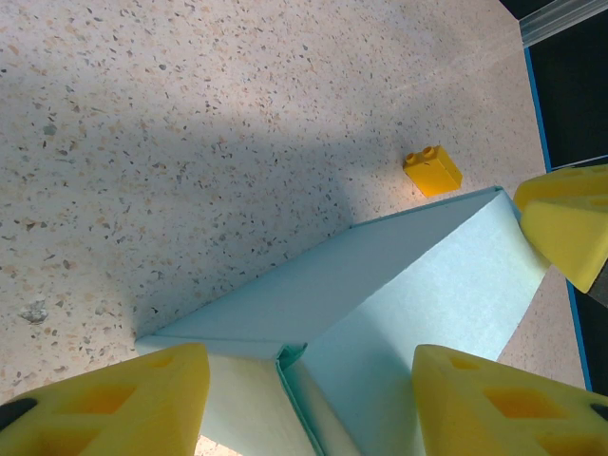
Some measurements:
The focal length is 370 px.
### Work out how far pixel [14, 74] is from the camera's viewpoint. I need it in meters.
0.142 meters.

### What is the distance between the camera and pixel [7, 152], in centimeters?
It's roughly 13.6 centimeters from the lens.

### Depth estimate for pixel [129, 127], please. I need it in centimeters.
Its depth is about 16.8 centimeters.

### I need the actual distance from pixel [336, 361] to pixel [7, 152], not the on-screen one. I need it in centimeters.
They're about 14.2 centimeters apart.

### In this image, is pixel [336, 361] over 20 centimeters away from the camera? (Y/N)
N

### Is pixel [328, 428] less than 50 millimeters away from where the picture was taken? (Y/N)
N

